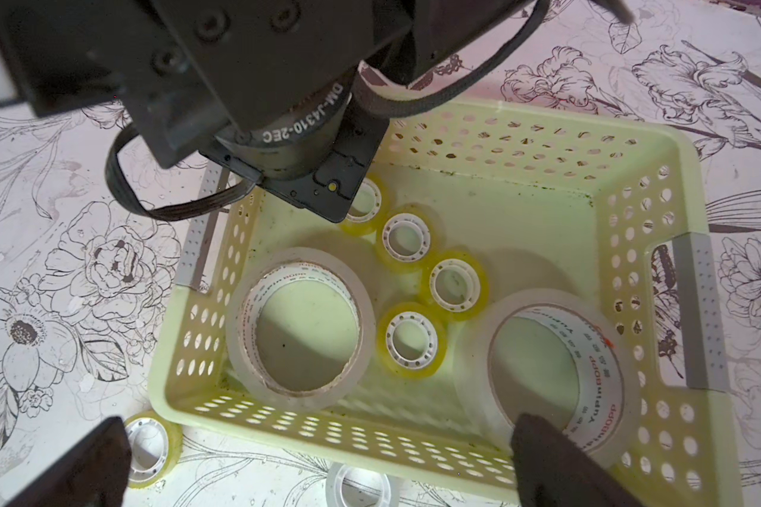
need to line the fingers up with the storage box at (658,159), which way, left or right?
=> right
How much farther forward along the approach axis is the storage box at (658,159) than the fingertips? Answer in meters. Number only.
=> 0.190
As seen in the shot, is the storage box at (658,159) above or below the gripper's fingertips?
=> above
